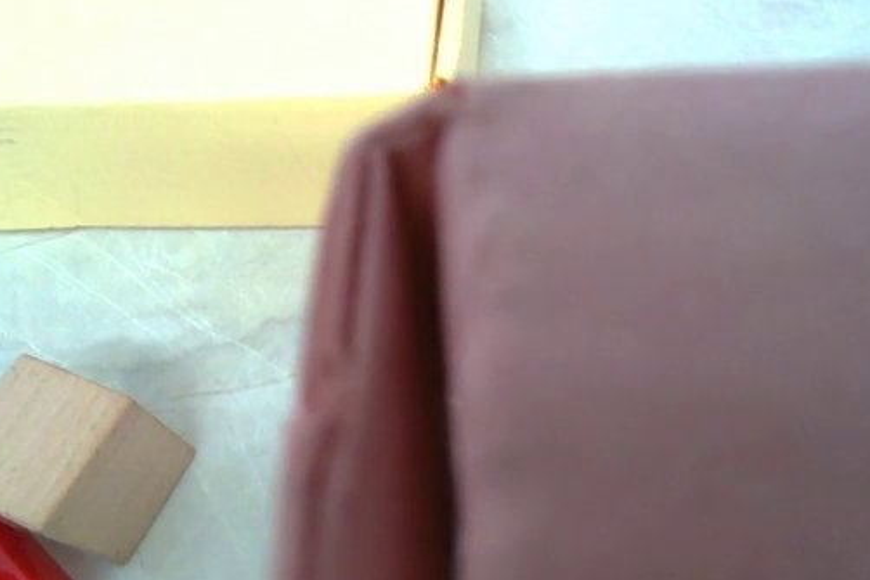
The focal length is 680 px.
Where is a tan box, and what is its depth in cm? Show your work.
Pixel: (58, 456)
Edges: (29, 531), (101, 386)
Span in the image = √((101 − 29)² + (531 − 386)²) = 162 px
True span ≈ 3.0 cm
Distance from the camera = focal length × true span / span in the image = 680 × 3.0 / 162 = 12.6 cm
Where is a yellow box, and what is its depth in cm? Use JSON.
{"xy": [115, 97], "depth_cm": 15.9}
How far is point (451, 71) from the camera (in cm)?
15.6
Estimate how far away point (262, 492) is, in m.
0.156
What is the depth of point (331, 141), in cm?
16.5
